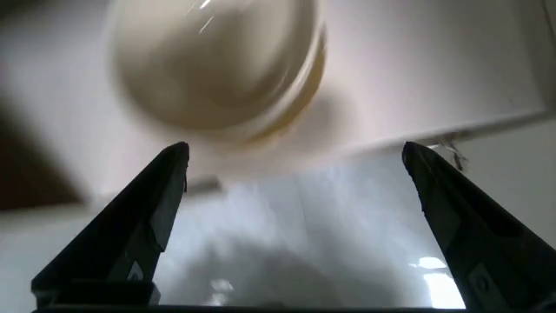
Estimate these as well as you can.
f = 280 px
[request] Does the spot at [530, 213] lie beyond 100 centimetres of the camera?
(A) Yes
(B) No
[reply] B
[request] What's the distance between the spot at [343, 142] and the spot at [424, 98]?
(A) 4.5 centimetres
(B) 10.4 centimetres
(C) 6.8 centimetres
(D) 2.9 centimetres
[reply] C
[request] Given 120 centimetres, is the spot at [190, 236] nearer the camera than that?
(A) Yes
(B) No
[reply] A
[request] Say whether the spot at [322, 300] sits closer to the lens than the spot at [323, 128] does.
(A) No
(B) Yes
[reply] A
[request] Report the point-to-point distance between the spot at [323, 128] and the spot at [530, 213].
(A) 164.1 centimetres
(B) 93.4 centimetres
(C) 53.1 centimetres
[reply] C
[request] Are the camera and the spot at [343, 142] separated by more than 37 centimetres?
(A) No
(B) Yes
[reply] A
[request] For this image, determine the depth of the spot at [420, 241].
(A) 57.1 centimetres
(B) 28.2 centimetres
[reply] A
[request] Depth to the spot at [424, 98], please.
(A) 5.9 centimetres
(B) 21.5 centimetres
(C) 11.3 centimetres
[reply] B
